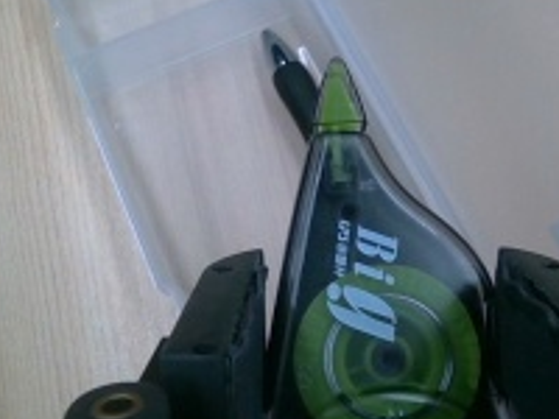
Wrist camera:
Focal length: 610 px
How far is the black pen @ (292, 74) located from the correction-tape dispenser @ (373, 392)? (Unit: centimetres)

12.3 cm

How far is point (54, 227) located from point (34, 364)? (Unit: centimetres)

4.0 cm

How far is point (448, 294) located from point (121, 367)? (Unit: centimetres)

11.0 cm

How far is point (493, 367) located from point (423, 403)? (Unit: centimetres)

1.2 cm

Which of the black pen @ (292, 74) and the correction-tape dispenser @ (373, 392) is at the front, depth-wise?

the correction-tape dispenser

